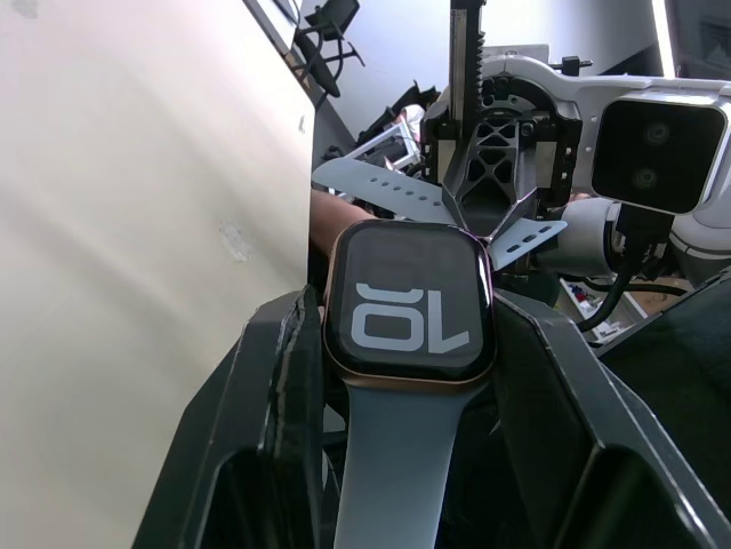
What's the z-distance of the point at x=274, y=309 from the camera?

0.086m

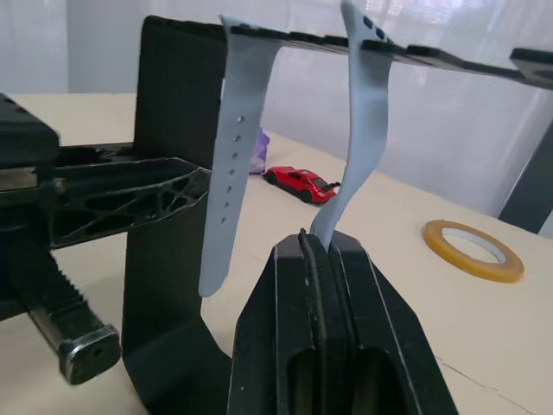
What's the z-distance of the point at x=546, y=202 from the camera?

0.614m

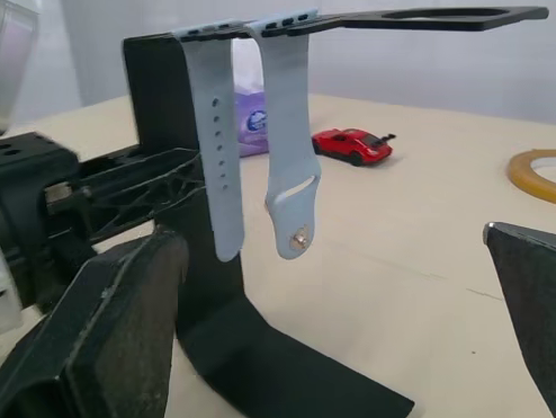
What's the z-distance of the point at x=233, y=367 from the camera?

0.240m

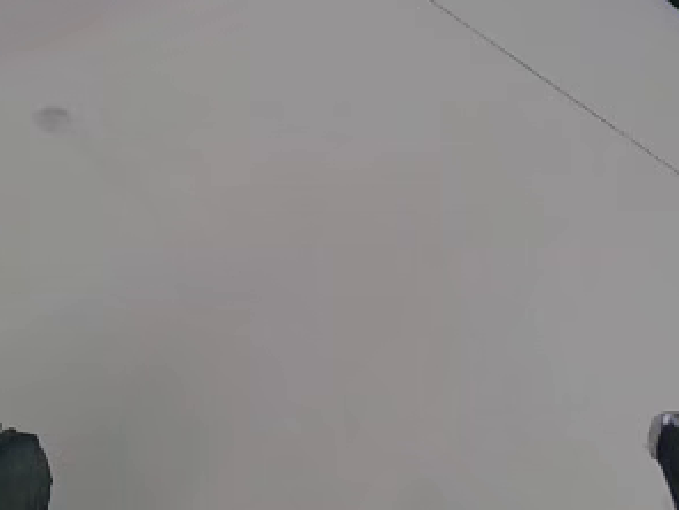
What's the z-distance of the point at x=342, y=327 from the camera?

0.189m

